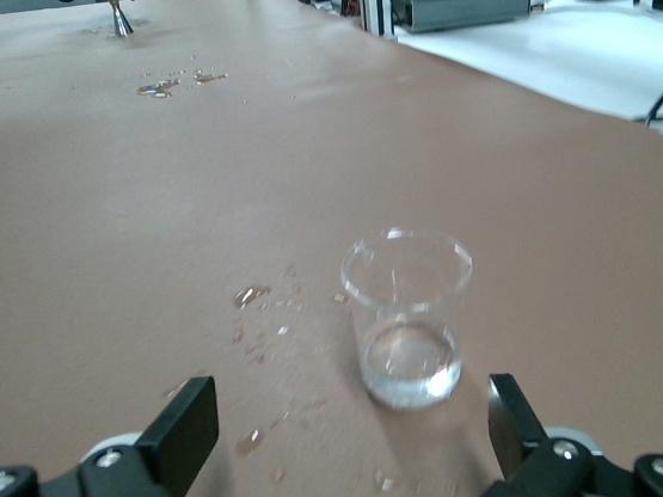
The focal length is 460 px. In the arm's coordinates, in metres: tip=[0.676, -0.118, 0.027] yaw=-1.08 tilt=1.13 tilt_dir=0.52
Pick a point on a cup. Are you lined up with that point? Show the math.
Cup: pixel (404, 276)
Spot straight below the gripper: (363, 441)
Error right in the image ≈ 0.021 m
Error up in the image ≈ 0.099 m
Image right, in the arm's axes = (cos(yaw), sin(yaw)) = (cos(-1.08), sin(-1.08)) = (0.471, -0.882)
Image up, in the arm's axes = (-sin(yaw), cos(yaw)) = (0.882, 0.471)
Move = error right · image right + error up · image up = 0.021 · (0.471, -0.882) + 0.099 · (0.882, 0.471) = (0.097, 0.028) m
Target = tip + move = (0.676, -0.118) + (0.097, 0.028) = (0.773, -0.090) m
Distance to move = √(0.097² + 0.028²) = 0.101 m
Lined up (within 0.02 m)? 0.101 ≥ 0.02, so no
